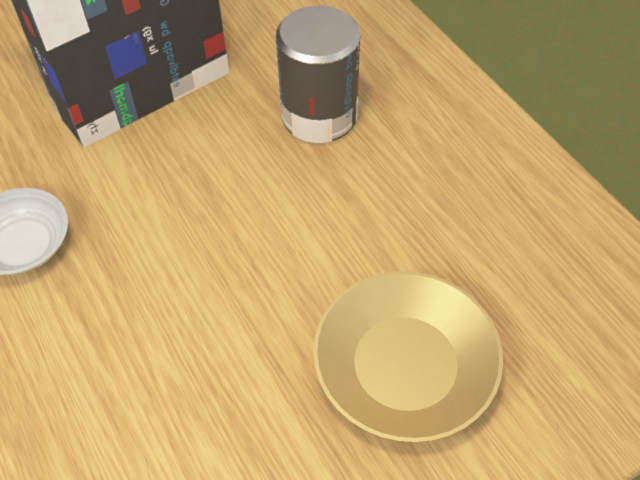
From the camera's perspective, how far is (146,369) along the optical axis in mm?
633

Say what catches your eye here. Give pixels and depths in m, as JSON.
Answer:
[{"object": "bowl", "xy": [29, 229], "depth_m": 0.707}]

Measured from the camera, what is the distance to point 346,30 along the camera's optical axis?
694mm

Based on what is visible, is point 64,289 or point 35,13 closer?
point 35,13

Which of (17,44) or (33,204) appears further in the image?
(17,44)

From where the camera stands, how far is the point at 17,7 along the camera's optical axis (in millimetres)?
672

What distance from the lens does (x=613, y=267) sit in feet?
2.240

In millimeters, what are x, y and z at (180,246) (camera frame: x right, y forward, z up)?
(-122, 700, -6)

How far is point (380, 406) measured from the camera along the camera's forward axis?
0.607 m

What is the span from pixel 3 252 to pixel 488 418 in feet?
1.413

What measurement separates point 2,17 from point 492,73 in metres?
1.500

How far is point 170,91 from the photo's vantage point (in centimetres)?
78.7

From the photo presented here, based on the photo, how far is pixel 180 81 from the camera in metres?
0.786

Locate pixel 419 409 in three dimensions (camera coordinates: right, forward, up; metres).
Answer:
(0.076, 0.607, -0.129)

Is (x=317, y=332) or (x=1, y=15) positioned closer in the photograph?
(x=317, y=332)

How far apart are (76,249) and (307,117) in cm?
23.8

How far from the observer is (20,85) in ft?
2.676

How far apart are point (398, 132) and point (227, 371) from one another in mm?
293
